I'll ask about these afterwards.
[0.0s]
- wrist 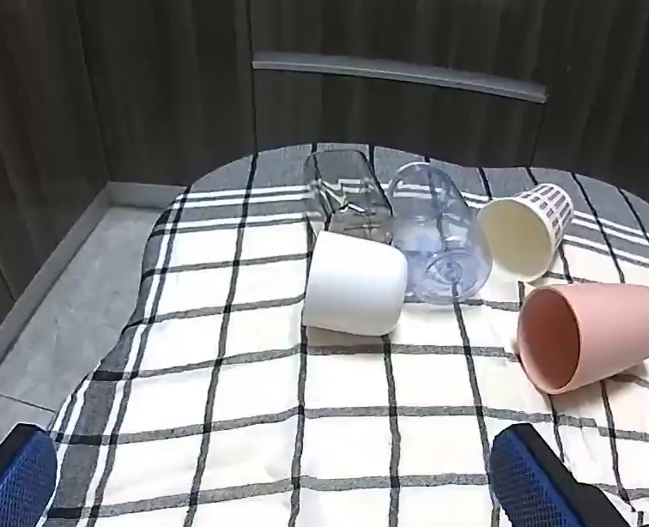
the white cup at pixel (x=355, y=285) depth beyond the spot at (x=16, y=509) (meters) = 0.261
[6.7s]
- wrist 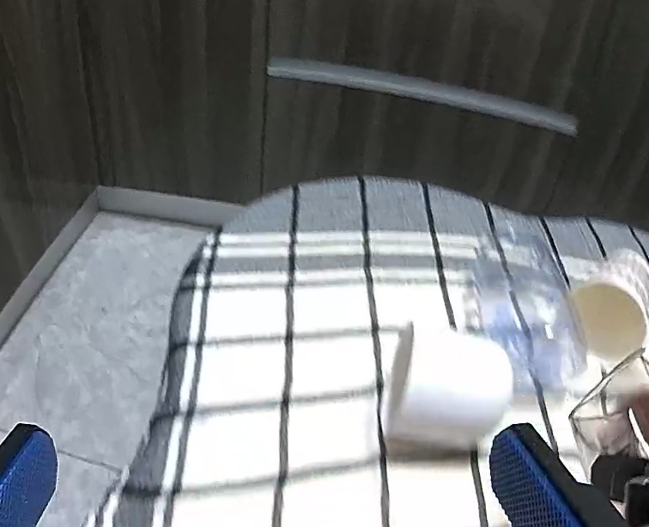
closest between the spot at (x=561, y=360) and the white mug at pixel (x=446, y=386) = white mug at pixel (x=446, y=386)
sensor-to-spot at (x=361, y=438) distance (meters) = 0.298
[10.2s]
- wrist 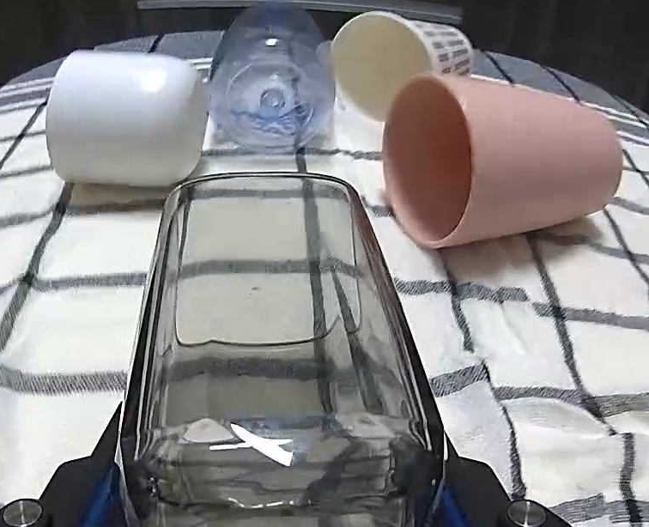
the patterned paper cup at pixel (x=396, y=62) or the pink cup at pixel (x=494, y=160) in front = pink cup
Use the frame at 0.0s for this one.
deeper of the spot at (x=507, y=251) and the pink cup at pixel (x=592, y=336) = spot at (x=507, y=251)
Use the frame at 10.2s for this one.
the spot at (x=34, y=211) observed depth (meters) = 0.228
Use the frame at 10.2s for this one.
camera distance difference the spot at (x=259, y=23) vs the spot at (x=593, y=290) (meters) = 0.061
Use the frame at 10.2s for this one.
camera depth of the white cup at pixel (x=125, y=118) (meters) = 0.211
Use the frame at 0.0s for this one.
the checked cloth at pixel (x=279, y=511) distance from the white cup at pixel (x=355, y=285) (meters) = 0.147
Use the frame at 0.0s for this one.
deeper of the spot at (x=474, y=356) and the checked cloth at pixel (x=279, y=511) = spot at (x=474, y=356)
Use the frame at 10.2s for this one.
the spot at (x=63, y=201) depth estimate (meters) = 0.236
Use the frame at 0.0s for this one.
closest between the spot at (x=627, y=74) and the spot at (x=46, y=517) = spot at (x=46, y=517)
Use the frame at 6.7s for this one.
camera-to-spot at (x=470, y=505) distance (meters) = 0.271
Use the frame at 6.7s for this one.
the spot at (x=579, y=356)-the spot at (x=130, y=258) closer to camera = spot at (x=579, y=356)
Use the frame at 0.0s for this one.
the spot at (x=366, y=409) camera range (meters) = 0.327
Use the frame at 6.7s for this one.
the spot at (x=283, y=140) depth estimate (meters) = 0.994
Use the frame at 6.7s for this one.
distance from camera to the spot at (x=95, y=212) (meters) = 1.144
